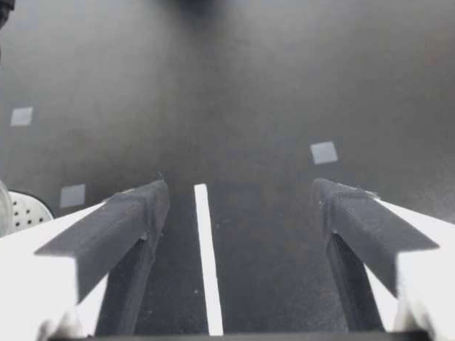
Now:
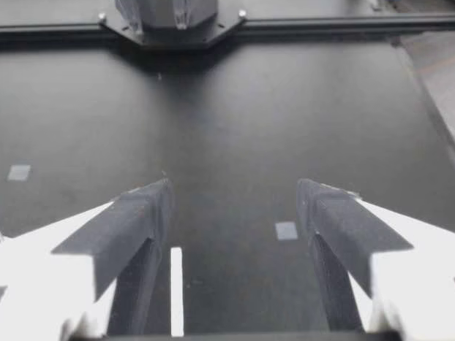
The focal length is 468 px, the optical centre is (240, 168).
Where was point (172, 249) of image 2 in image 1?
[195, 187]
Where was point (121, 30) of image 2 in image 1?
out of view
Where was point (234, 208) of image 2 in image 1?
[261, 133]
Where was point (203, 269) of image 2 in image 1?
[232, 206]
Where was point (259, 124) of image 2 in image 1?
[283, 30]
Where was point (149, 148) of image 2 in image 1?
[159, 73]
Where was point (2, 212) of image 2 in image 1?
[8, 162]
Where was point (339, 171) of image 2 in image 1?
[382, 75]
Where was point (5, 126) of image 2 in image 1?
[0, 66]
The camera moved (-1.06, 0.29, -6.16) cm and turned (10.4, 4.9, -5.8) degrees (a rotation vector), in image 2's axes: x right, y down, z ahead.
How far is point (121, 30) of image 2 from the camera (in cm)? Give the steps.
In image 1: out of view, so can't triangulate
Depth ~ 59.3 cm
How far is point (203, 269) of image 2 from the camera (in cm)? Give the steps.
In image 1: (232, 206)
Lens distortion: small
Corrected for the turn = (232, 206) rotated by (-10.4, -4.9, 5.8) degrees = (182, 291)
Shift in y = 291 - 269 = 22 px
Pixels from centre = 291 - 168 = 123 px
Depth = (focal length * move down - pixels from centre * move ahead) / shift = (468 * 0.29 - 123 * (-6.16)) / 22 = (135.72 - (-757.68)) / 22 = 893.4 / 22 = 40.6 cm
